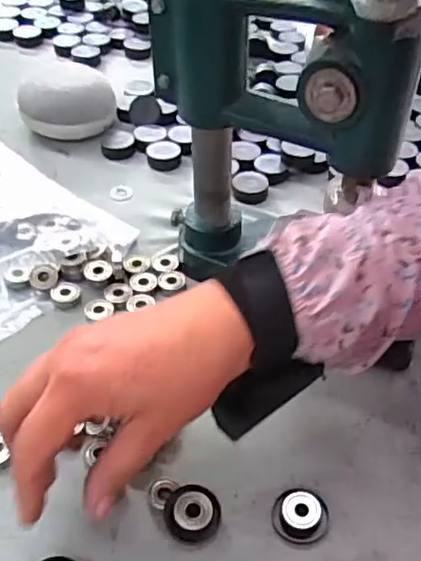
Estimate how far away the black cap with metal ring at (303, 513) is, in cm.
35.2
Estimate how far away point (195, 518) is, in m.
0.337
